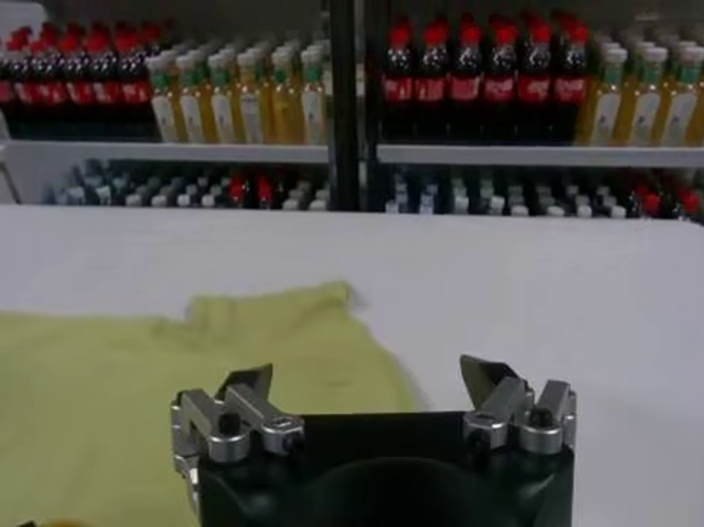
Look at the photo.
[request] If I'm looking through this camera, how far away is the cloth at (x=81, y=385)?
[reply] 37.6 cm.
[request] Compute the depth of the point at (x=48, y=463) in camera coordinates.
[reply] 31.6 cm.
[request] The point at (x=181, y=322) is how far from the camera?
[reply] 44.0 cm.
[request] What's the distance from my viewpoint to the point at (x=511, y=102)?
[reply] 100.1 cm.
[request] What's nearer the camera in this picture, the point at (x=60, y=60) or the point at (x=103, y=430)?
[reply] The point at (x=103, y=430).
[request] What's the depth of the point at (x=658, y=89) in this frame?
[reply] 93.8 cm.
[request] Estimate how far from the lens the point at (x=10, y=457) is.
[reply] 32.0 cm.
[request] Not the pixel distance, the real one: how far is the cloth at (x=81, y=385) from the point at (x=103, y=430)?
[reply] 5.8 cm.
